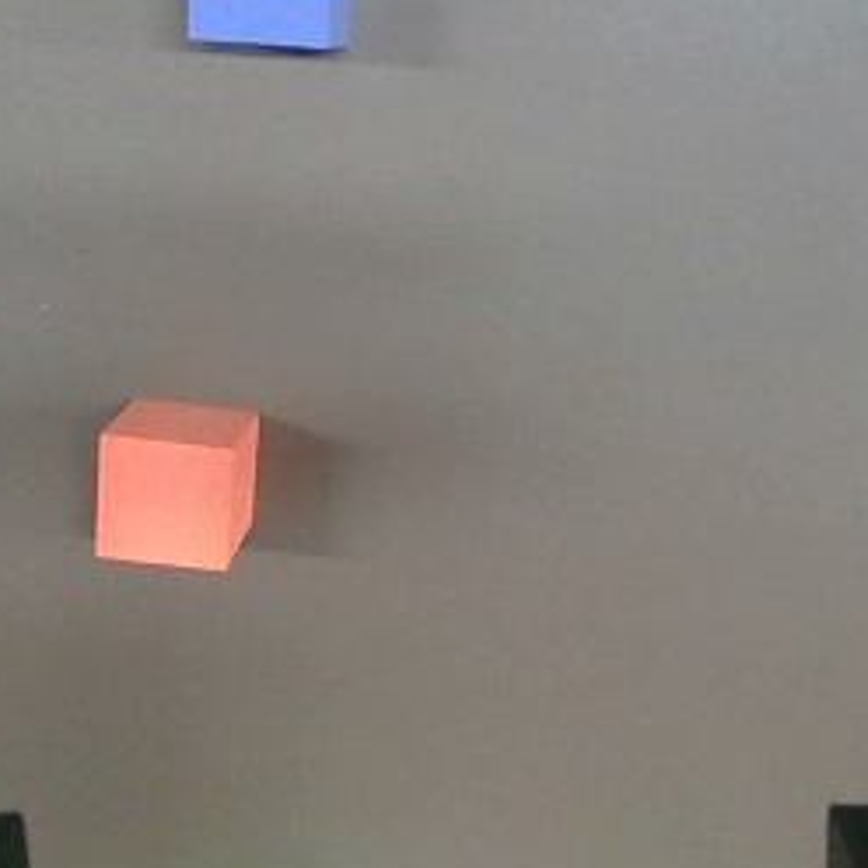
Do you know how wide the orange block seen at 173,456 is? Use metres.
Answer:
Just about 0.070 m.
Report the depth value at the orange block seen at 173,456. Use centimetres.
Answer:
Roughly 62.1 cm from the viewpoint.
